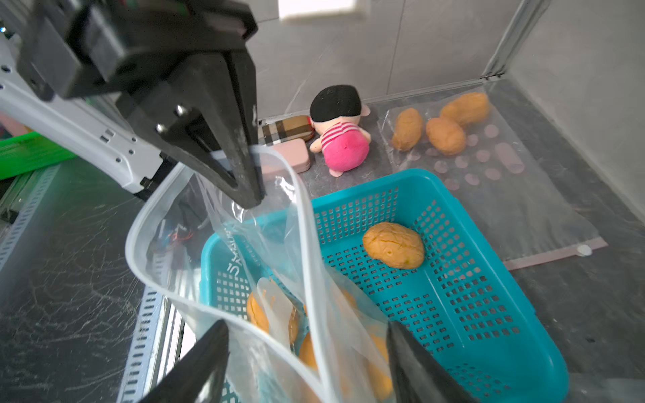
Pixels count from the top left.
What distance is the doll at <340, 135> from the camera at?
Answer:
About 441mm.
What distance is pixel <516, 315> from the camera at?
Answer:
About 233mm.
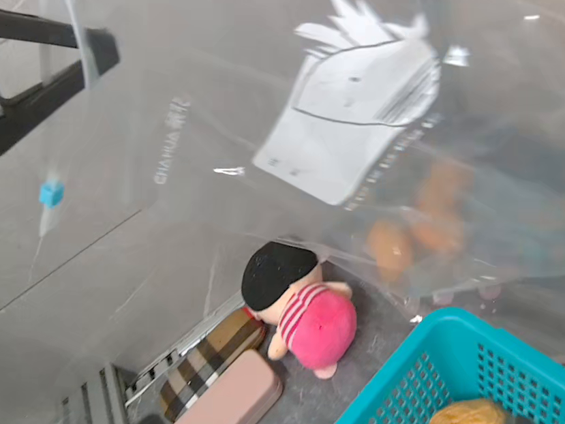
What distance is pixel <491, 380> from the camera at?
Answer:
About 427mm.
What distance is pixel <356, 280> from the camera at?
Answer:
About 646mm.
